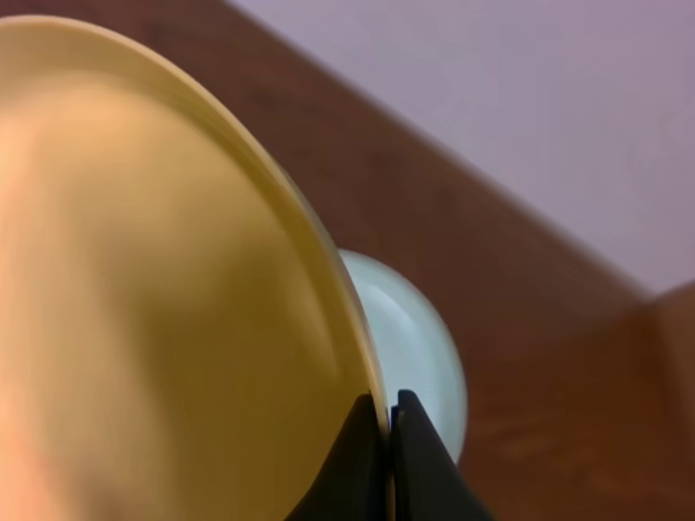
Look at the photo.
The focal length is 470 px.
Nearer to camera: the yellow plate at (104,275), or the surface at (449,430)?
The yellow plate at (104,275) is in front.
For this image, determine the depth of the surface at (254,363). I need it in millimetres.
It's roughly 122 millimetres from the lens.
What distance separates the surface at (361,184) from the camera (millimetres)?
The surface at (361,184) sits about 474 millimetres away.
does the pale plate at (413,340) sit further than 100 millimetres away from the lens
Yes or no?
yes
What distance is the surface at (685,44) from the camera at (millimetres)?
Estimated at 429 millimetres.
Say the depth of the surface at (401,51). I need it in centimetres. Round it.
I'd estimate 48 centimetres.
